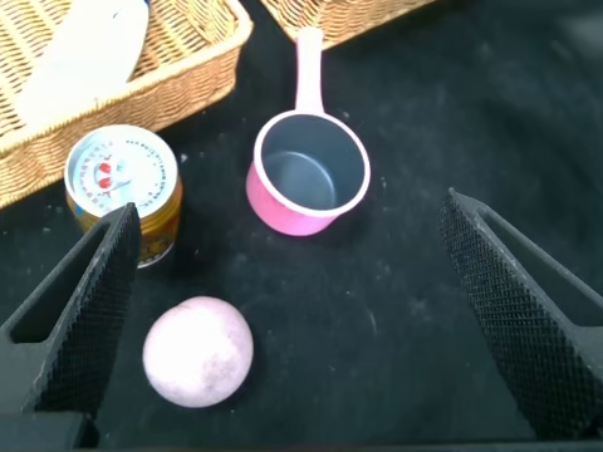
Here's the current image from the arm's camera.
What's the straight distance from the ball seen at (197, 352) over to the pan seen at (310, 176) in centimetres?
18.0
What depth does the camera see the pan seen at (310, 176) at in centimetres?
35.2
What is the depth value of the ball seen at (197, 352) in centimetres?
23.3
What is the distance between the camera and the can seen at (124, 188) in centimetres?
21.5
In the actual world, the spot at (94, 214) is how far from the can seen at (124, 188) in centimetres?
2.1
Does the spot at (84, 175) sit beyond the 10cm mark from the camera? (Y/N)
Y
